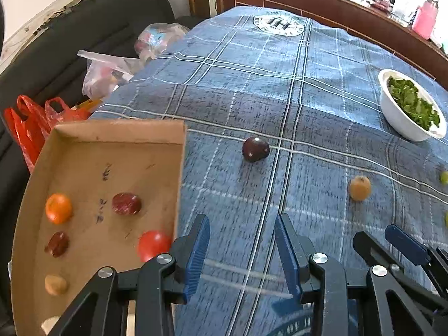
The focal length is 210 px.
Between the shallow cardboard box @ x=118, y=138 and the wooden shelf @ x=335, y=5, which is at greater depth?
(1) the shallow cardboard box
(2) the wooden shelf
(2) the wooden shelf
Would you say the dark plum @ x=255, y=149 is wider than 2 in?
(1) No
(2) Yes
(1) No
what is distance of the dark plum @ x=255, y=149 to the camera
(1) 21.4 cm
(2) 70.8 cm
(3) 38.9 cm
(1) 21.4 cm
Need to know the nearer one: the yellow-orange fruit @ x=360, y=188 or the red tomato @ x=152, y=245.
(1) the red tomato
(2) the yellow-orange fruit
(1) the red tomato
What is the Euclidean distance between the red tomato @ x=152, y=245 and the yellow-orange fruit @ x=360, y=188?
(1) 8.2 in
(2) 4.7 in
(1) 8.2 in
